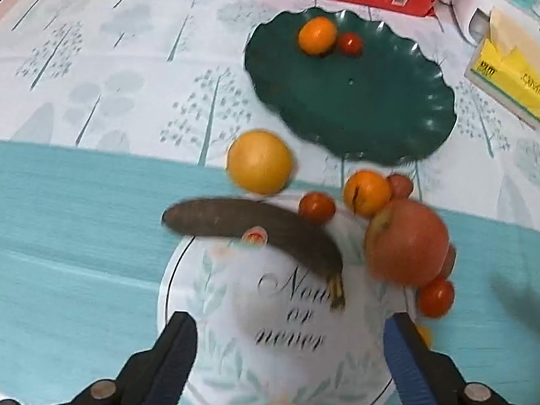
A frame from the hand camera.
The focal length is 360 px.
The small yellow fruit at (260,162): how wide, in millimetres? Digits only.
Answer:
53
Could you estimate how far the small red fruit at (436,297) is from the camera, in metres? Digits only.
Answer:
0.265
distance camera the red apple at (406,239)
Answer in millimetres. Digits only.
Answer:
248
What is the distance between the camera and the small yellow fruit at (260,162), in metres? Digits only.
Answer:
0.271
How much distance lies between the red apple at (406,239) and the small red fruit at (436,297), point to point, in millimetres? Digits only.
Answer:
60
